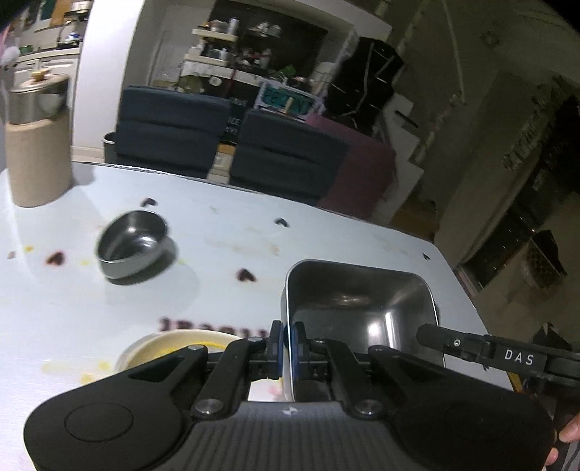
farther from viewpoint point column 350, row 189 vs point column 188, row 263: point column 350, row 189
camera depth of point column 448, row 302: 0.54 m
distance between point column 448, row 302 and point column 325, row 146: 0.61 m
